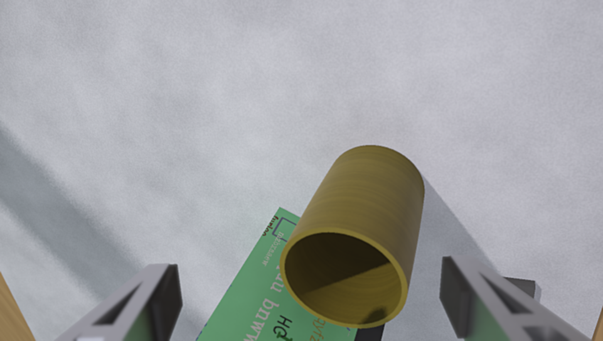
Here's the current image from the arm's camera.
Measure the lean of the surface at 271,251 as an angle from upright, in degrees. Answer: 0°
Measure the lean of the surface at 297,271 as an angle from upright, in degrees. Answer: 0°
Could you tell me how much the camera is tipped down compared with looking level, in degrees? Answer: 54°
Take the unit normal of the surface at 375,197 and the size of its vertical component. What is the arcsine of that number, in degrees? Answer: 1°
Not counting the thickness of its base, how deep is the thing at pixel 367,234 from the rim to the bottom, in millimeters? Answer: 56 mm
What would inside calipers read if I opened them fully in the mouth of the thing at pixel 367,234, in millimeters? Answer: 41 mm
